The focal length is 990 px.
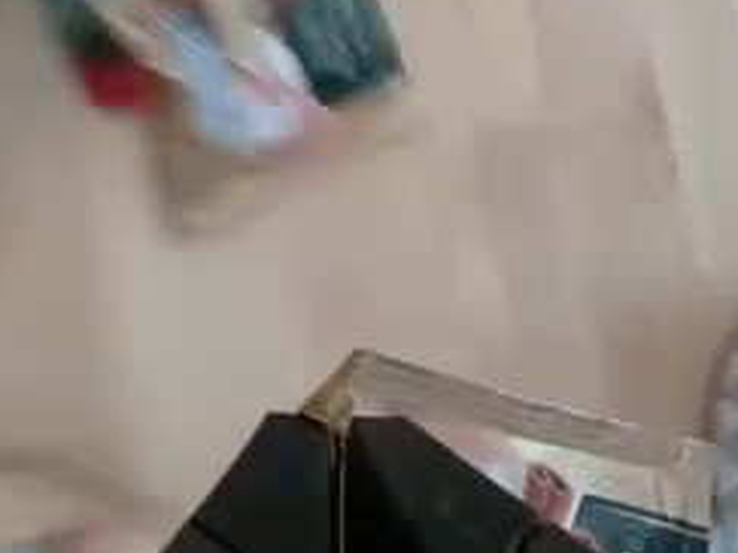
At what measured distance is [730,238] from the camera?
335 millimetres

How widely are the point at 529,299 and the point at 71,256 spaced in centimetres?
13.1

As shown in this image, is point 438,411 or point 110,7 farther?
point 110,7

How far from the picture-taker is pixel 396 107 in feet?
0.884

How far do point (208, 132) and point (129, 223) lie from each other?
1.27 inches

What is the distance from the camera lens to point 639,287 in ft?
1.007

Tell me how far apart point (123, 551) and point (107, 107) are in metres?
0.100

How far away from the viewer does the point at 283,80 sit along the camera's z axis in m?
0.251

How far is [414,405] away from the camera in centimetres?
11.5

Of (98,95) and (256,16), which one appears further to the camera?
(256,16)

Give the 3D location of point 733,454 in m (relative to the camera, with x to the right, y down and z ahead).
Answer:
(0.097, 0.048, 0.280)

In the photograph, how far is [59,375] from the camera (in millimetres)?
204

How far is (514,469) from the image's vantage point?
11.9 centimetres

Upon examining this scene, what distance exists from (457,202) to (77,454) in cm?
12.6

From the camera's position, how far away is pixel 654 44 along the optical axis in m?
0.334

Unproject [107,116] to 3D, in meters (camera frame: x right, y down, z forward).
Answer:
(-0.061, -0.037, 0.222)

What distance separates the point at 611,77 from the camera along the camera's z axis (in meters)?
0.320

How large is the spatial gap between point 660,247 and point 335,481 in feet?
0.816

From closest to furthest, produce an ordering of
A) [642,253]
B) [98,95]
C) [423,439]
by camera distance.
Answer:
[423,439] → [98,95] → [642,253]

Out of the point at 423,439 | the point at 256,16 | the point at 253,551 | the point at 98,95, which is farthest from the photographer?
the point at 256,16

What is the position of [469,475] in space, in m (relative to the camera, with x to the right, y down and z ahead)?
(0.008, 0.017, 0.087)

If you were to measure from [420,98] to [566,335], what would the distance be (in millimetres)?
78

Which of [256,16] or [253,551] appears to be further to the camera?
[256,16]
